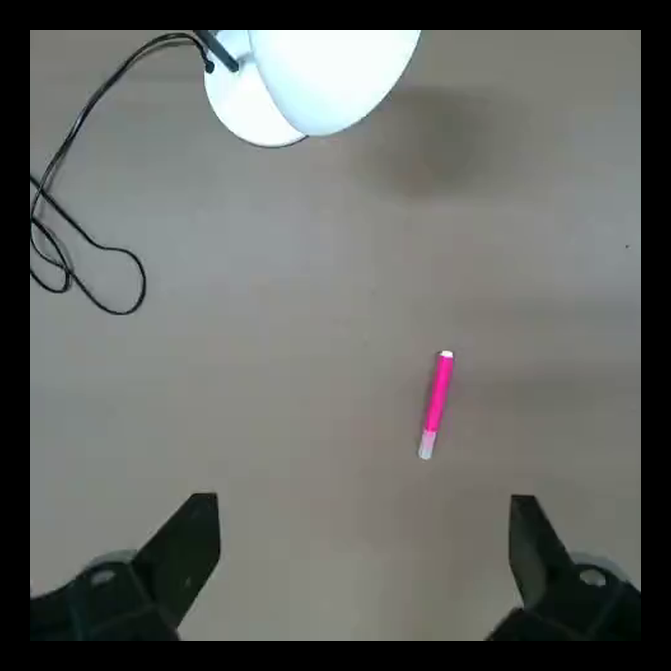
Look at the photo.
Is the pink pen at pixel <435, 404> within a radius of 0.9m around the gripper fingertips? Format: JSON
{"estimate": true}

